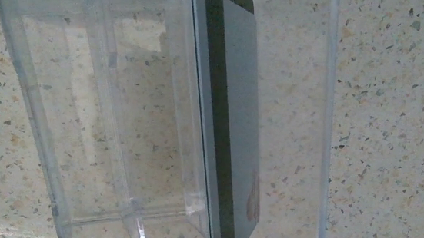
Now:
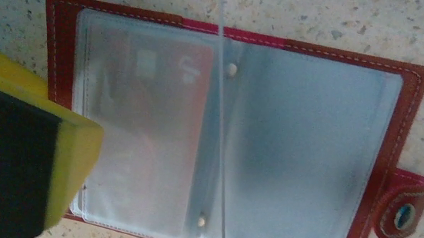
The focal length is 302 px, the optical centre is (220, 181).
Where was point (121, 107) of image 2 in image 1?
out of view
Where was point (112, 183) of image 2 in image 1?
out of view
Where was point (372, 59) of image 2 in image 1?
out of view
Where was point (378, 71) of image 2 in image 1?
out of view
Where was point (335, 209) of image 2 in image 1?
out of view
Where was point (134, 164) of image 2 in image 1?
out of view
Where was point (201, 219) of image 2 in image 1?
out of view
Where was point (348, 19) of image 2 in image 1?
out of view
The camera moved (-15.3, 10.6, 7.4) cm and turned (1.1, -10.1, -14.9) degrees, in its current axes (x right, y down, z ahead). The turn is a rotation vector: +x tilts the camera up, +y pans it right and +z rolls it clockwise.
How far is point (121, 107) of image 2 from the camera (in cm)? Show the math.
In image 1: out of view, so can't triangulate
Depth ≈ 13.0 cm
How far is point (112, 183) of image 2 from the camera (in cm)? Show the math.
In image 1: out of view, so can't triangulate
Depth ≈ 14.1 cm
